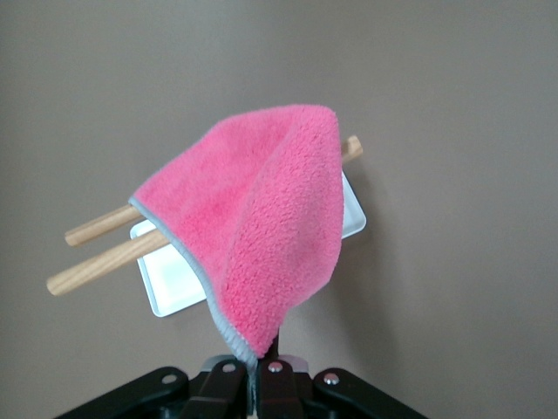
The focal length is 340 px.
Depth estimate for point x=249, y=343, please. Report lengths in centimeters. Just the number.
13.3
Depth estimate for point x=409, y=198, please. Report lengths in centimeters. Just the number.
33.7
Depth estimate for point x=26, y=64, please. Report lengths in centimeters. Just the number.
46.2
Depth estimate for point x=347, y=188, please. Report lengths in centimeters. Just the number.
34.6
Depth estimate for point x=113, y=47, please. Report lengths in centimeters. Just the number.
44.3
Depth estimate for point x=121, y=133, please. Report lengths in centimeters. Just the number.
41.1
